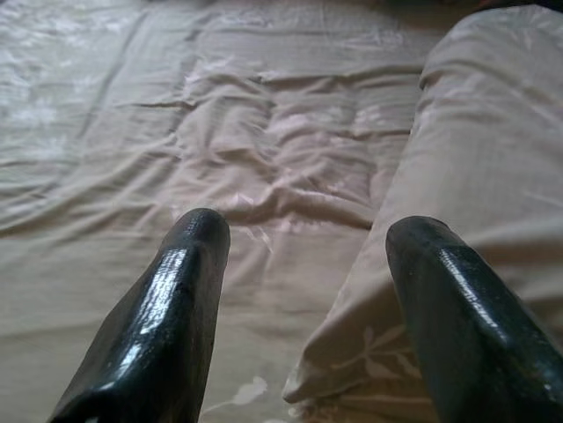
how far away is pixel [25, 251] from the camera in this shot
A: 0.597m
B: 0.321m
B
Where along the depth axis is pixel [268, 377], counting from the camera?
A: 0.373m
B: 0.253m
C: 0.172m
B
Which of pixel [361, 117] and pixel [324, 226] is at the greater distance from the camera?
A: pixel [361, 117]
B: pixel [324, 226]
A
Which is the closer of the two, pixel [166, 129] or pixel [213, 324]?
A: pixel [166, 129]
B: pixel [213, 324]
B
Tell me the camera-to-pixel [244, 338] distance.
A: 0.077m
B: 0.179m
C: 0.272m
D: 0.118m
C
